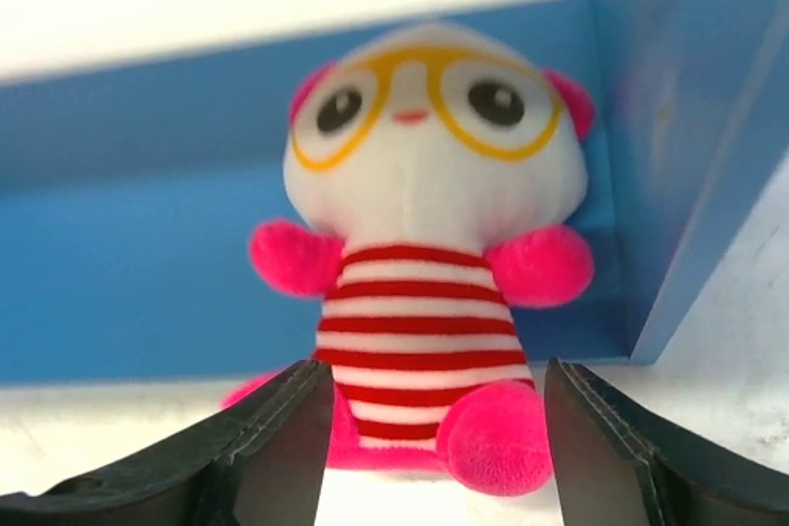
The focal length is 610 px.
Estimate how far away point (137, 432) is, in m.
0.31
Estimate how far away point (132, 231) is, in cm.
33.4
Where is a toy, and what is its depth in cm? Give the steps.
Location: (436, 171)
Endpoints: (377, 468), (469, 31)
Apparent size = sqrt((469 - 377)**2 + (468 - 31)**2) = 447 px
Real size ~ 17.0 cm
Distance from the camera = focal length * real size / apparent size = 610 * 17.0 / 447 = 23.2 cm
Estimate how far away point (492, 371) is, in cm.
21.2
